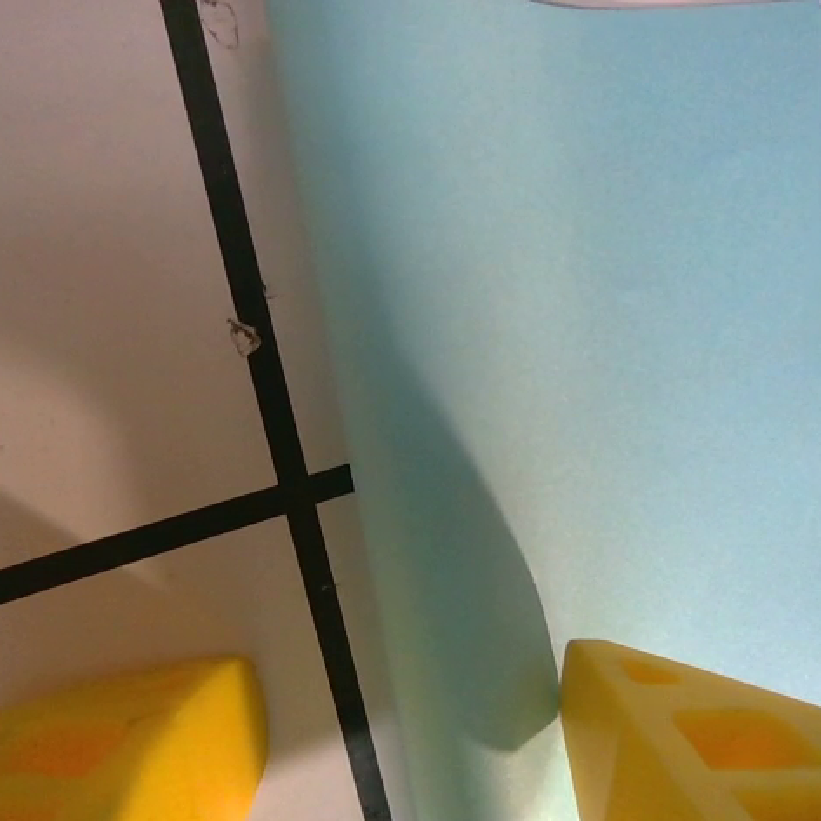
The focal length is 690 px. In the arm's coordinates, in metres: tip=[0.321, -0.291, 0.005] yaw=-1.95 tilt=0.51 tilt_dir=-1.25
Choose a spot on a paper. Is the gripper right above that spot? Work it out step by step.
Paper: at (600, 348)
Where the gripper would land: (390, 662)
Offset right in the image ≈ 0.033 m
Offset up in the image ≈ 0.043 m
Image right, in the arm's axes = (cos(yaw), sin(yaw)) = (cos(-1.95), sin(-1.95)) = (-0.370, -0.929)
Image up, in the arm's axes = (-sin(yaw), cos(yaw)) = (0.929, -0.370)
Move = offset right * image right + offset up * image up = 0.033 * (-0.370, -0.929) + 0.043 * (0.929, -0.370) = (0.028, -0.047) m
Target = tip + move = (0.321, -0.291) + (0.028, -0.047) = (0.349, -0.338) m
Distance to move = sqrt(0.028^2 + (-0.047)^2) = 0.055 m
Lined up (within 0.02 m)? 0.055 >= 0.02, so no
